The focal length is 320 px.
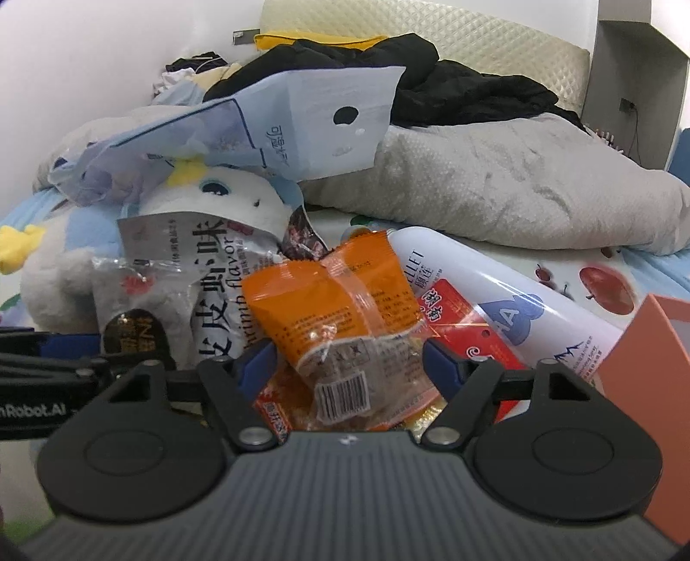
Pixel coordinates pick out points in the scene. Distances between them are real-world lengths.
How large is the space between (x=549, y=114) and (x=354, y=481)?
2.500ft

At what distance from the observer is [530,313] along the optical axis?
19.8 centimetres

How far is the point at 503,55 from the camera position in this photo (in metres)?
1.23

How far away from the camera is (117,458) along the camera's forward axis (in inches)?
1.57

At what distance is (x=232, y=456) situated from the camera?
0.167 ft

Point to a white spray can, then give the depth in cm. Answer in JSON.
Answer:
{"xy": [496, 297], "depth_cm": 21.2}

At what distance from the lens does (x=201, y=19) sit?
1323 mm

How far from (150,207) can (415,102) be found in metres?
0.41

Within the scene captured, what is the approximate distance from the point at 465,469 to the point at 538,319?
0.609 feet

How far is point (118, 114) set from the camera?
3.400 feet

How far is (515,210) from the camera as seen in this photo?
0.32 meters

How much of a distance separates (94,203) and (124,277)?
98 millimetres

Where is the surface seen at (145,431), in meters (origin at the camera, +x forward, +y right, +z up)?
(0.049, -0.042, -0.034)

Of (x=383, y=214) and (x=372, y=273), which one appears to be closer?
(x=372, y=273)

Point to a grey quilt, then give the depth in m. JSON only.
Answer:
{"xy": [518, 181], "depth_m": 0.363}

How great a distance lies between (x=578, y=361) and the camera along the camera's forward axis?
0.553 feet

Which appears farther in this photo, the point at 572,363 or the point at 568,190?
the point at 568,190

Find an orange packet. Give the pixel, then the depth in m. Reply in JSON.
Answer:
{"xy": [331, 297], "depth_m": 0.167}

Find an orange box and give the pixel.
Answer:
(651,358)

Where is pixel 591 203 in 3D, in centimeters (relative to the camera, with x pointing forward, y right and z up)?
(31.8, 30.7, 8.2)

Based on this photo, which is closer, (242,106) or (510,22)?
(242,106)
